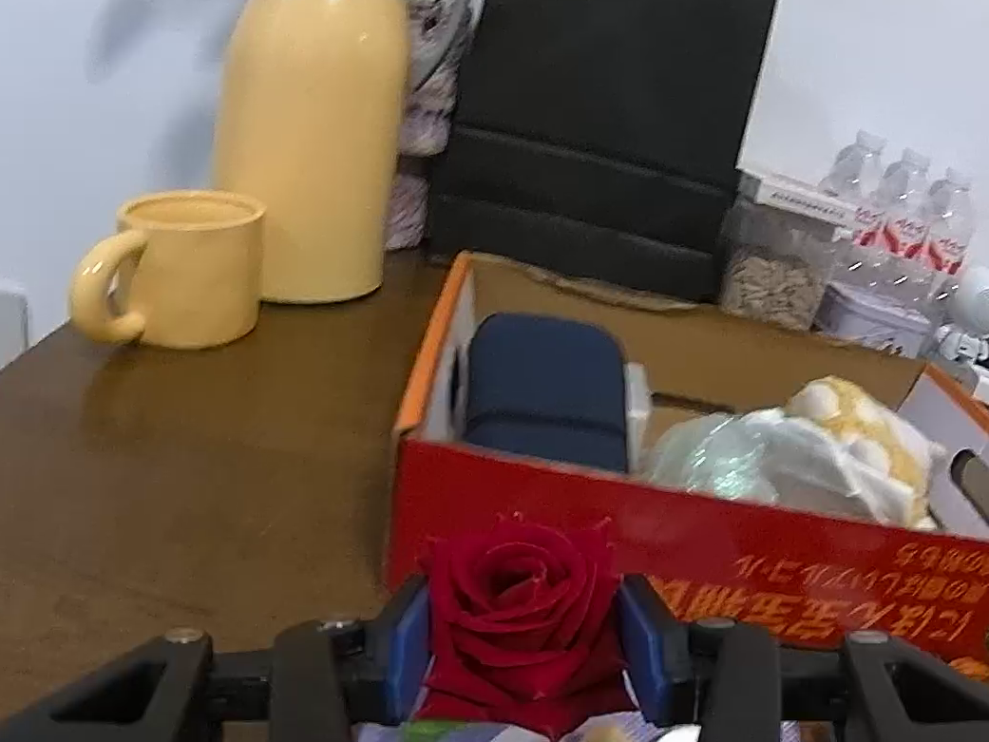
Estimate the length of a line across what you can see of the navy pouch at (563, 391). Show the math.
True size ~ 6.9 cm
Edges: (465, 378), (626, 400)
Size in the image = sqrt((626 - 465)**2 + (400 - 378)**2) = 162 px
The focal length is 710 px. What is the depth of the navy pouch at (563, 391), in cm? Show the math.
Depth = focal length * true size / size in the image = 710 * 6.9 / 162 = 30.2 cm
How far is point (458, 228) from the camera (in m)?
0.61
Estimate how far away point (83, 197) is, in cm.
69.4
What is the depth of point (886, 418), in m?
0.36
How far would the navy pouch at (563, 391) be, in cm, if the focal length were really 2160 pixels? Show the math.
Depth = focal length * true size / size in the image = 2160 * 6.9 / 162 = 92.0 cm
